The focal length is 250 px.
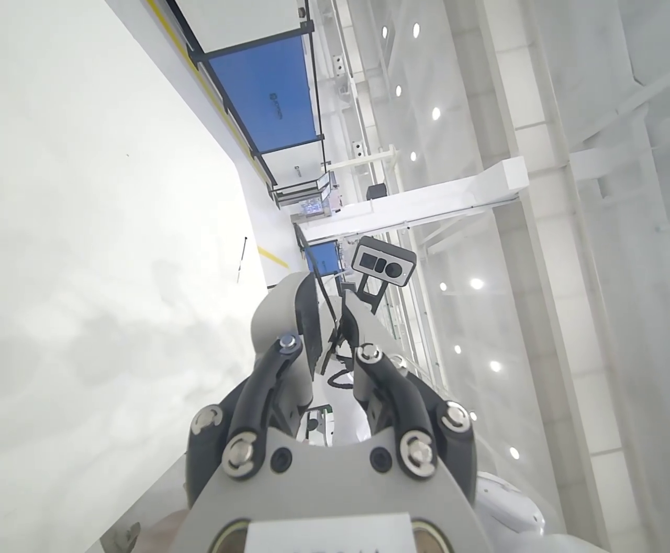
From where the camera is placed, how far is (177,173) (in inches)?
15.43

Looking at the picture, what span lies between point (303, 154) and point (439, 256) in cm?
348.6

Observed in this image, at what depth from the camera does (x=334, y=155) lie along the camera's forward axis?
5.225 meters

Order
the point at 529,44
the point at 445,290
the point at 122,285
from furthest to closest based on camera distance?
the point at 445,290 → the point at 529,44 → the point at 122,285

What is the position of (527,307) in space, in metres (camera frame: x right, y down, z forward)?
(2.865, 0.208, 3.419)

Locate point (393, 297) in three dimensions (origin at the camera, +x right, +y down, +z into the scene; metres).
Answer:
(1.593, 0.137, 6.056)

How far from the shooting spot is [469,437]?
2.71 inches

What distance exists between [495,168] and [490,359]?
10.159 feet

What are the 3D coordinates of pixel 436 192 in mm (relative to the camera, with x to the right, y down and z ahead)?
(1660, -1581, 3721)

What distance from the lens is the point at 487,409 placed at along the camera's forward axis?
442.3cm

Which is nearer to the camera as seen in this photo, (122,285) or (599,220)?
(122,285)

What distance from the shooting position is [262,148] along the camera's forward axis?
2.900 meters

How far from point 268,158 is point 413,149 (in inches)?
129.96

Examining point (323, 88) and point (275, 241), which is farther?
point (323, 88)

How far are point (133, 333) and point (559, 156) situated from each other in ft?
14.718

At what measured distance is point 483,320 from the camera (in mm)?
4156

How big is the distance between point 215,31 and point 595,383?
16.781 ft

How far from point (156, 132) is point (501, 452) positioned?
19.579ft

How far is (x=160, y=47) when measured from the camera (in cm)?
142.5

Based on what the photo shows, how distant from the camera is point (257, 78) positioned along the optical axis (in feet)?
6.876

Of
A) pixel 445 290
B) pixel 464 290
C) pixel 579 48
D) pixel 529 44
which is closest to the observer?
pixel 579 48

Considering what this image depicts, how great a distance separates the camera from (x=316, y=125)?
2.679m

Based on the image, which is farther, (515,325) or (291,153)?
(515,325)
